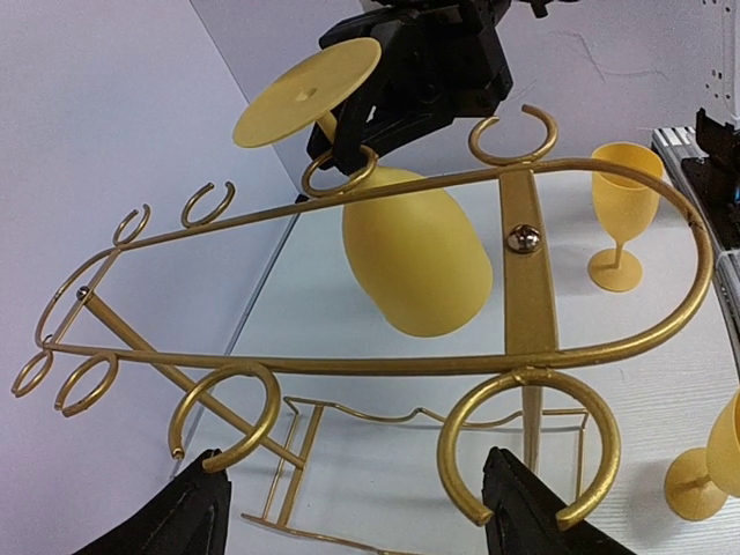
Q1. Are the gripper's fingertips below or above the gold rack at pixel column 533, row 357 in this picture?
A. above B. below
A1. B

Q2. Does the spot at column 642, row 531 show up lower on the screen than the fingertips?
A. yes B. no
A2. A

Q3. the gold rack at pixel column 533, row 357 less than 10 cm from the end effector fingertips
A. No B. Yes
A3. B

